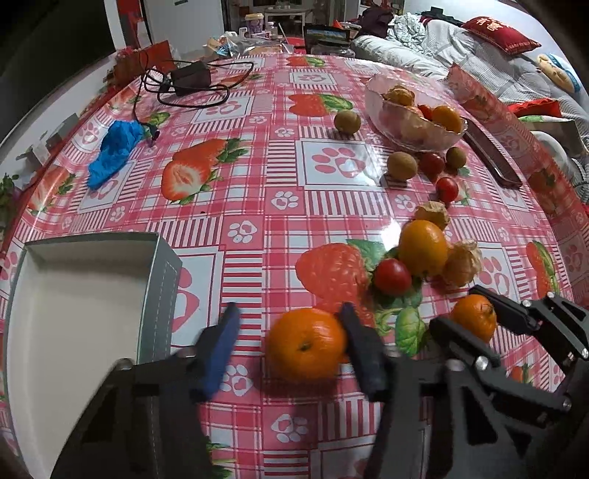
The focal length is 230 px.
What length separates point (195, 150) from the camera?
7.75 inches

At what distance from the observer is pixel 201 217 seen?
0.157 m

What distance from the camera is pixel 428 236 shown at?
11.4 centimetres

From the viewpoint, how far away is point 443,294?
0.416ft

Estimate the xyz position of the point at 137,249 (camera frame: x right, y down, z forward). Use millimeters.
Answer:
(-93, -1, 117)

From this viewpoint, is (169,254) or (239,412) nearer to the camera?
(239,412)

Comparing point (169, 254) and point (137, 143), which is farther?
point (137, 143)

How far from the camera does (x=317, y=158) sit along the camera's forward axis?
0.186 metres

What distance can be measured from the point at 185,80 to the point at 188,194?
0.867 feet

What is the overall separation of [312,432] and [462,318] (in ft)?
0.343

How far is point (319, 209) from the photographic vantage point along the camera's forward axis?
159 millimetres

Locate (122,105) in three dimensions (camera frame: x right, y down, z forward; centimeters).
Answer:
(-32.0, -28.0, 27.5)

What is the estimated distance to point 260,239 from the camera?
14.7 cm

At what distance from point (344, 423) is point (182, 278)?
0.429ft

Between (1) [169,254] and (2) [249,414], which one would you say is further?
(1) [169,254]

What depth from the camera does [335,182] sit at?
6.77 inches

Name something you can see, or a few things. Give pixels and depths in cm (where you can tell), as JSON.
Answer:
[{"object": "table", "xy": [258, 177], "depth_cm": 17.4}, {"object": "kumquat", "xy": [423, 247], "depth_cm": 11.3}, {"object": "glass bowl", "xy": [412, 142]}, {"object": "grey box", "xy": [85, 295]}, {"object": "cherry tomato", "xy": [392, 276], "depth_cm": 11.7}]

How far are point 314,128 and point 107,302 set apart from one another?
9.64 inches
